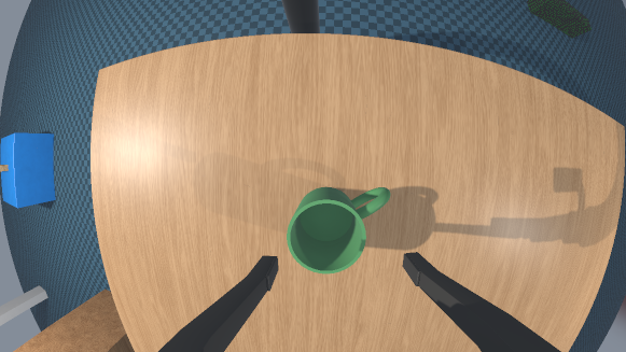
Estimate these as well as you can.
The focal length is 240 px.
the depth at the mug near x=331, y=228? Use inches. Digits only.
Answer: 10.6
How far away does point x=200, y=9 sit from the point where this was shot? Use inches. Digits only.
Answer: 35.8
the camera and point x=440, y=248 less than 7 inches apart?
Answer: no
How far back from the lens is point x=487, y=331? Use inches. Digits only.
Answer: 2.3
